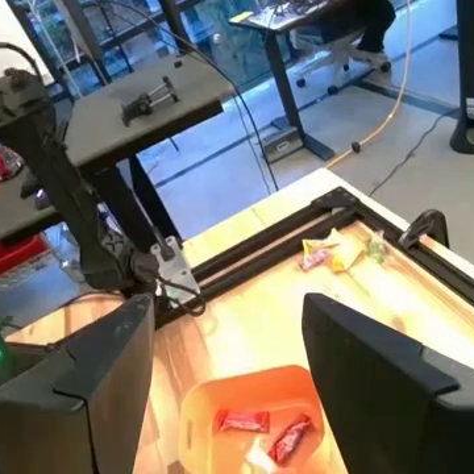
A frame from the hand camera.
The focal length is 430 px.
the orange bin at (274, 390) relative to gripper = 81 mm right, 281 mm down, 301 mm forward
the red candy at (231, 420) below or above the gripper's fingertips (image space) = below
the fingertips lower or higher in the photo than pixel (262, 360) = higher
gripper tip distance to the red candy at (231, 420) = 440 mm
